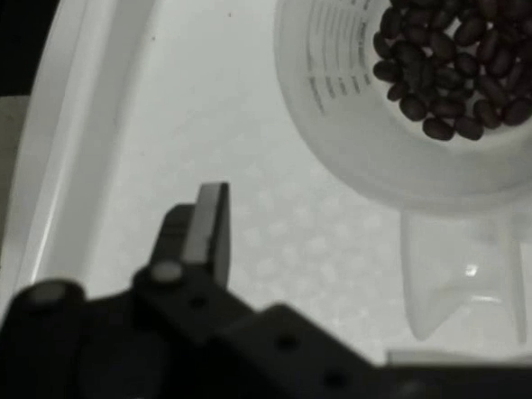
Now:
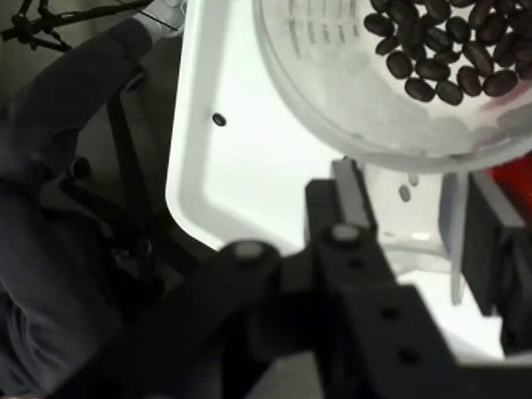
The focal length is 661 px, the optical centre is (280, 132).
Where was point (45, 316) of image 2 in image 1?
out of view
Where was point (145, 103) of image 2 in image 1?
out of view
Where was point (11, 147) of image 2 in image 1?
out of view
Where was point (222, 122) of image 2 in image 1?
out of view
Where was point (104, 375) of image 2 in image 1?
on the gripper
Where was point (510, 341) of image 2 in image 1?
on the gripper
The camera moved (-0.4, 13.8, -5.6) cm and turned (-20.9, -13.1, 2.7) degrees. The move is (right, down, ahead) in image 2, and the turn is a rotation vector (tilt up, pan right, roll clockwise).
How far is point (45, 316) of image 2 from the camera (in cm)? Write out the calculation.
In image 1: out of view, so can't triangulate
Depth ≈ 97.5 cm
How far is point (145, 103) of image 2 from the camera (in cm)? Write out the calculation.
In image 1: out of view, so can't triangulate
Depth ≈ 166.7 cm
